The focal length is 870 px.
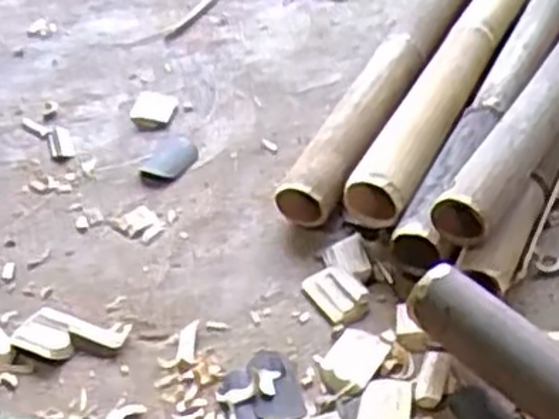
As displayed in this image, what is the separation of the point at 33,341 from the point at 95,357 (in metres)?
0.055

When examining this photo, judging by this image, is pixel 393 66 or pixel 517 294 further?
pixel 393 66

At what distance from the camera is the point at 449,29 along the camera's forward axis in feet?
3.317

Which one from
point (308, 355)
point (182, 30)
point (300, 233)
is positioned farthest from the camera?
point (182, 30)

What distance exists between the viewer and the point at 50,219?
2.845 feet

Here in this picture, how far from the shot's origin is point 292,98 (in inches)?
39.86

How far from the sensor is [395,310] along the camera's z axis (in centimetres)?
73.4

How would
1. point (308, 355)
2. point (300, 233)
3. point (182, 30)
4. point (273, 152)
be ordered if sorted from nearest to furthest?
point (308, 355) → point (300, 233) → point (273, 152) → point (182, 30)

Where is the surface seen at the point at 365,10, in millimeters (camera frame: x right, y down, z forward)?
(114, -263, 1148)

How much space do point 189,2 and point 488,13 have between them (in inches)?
15.60

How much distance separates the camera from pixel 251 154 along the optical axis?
0.936 meters

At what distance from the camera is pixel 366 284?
2.506 feet

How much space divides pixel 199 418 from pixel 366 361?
0.460ft

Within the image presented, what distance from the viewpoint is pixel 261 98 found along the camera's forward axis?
1.011 metres

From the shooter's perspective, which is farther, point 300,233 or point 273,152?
point 273,152

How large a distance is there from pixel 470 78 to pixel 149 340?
0.450 meters

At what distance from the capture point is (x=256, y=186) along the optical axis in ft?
2.859

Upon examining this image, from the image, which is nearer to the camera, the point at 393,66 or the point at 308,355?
the point at 308,355

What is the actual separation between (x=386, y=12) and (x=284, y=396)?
24.92 inches

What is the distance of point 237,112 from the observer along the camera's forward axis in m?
0.990

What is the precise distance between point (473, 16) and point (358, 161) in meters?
0.326

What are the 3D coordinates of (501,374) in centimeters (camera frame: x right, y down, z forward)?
(15.7, 11.7, 62.5)

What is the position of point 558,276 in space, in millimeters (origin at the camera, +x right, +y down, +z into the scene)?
(242, 58, 765)
